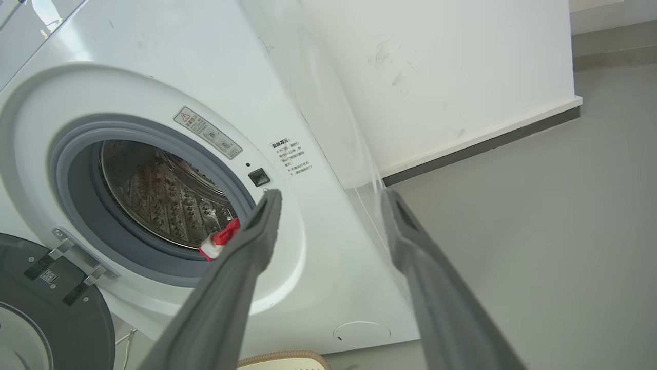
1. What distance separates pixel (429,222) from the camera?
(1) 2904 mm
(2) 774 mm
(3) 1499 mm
(2)
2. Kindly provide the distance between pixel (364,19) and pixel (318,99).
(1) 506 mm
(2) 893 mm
(1)
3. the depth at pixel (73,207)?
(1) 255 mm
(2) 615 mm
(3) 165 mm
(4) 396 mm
(4)
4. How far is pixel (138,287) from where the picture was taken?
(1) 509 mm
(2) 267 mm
(1)
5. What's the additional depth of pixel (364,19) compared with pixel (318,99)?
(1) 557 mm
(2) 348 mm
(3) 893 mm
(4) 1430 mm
(2)
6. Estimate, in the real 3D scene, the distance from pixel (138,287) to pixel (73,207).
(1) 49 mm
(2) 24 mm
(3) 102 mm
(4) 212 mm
(4)
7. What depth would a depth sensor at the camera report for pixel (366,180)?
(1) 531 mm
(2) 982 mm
(1)
